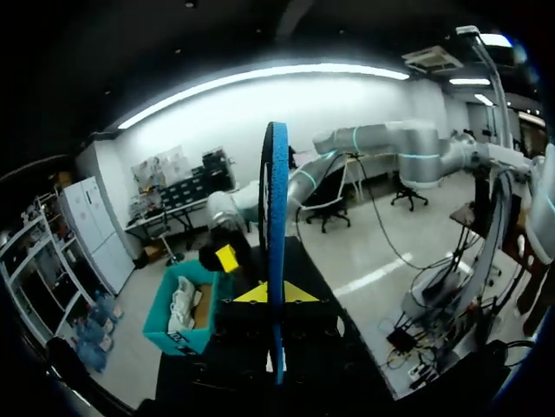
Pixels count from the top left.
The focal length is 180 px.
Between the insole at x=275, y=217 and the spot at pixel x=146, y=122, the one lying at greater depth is the spot at pixel x=146, y=122.
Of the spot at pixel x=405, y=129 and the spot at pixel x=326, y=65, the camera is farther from the spot at pixel x=326, y=65.
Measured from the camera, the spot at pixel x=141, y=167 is 2.68 metres away.
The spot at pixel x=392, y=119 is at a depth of 3.07 metres.
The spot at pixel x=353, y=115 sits 2.96 metres from the camera.
